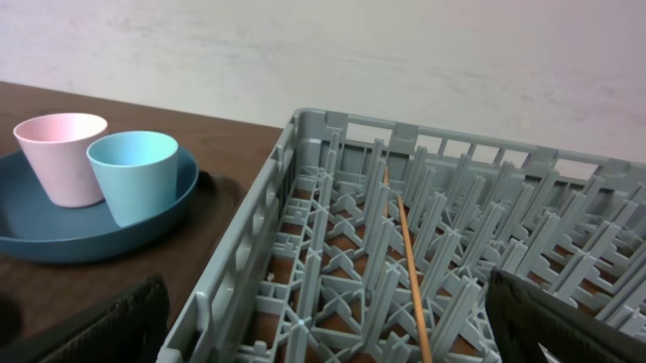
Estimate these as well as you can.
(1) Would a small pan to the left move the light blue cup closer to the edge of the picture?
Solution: no
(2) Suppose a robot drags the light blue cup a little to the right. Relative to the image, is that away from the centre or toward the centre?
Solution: toward the centre
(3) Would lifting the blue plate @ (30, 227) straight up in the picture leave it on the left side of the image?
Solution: yes
